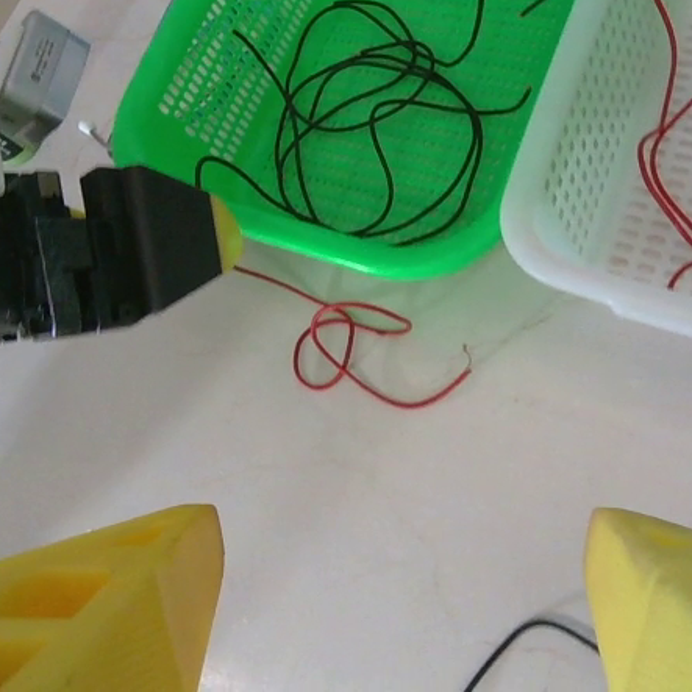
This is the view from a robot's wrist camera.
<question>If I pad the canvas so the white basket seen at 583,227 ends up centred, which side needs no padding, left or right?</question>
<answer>left</answer>
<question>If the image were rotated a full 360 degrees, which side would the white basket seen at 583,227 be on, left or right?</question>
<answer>right</answer>
